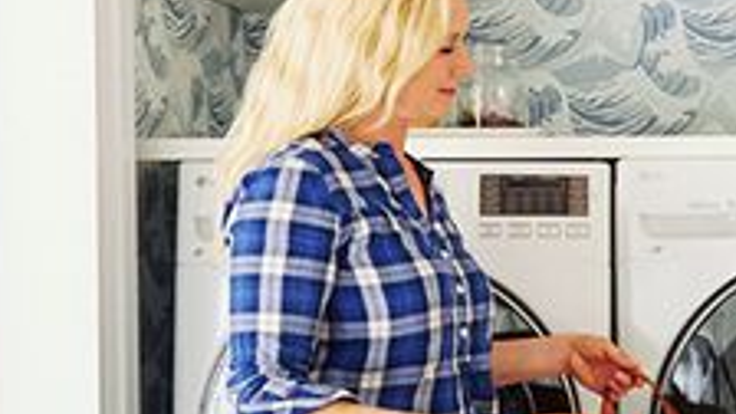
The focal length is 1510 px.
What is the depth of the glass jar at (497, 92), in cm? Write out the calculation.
Endpoints: (497, 46), (497, 129)
Physical size ≈ 16.7 cm
Size in the image = 129 - 46 = 83 px
Depth = focal length * physical size / size in the image = 1510 * 16.7 / 83 = 303.8 cm
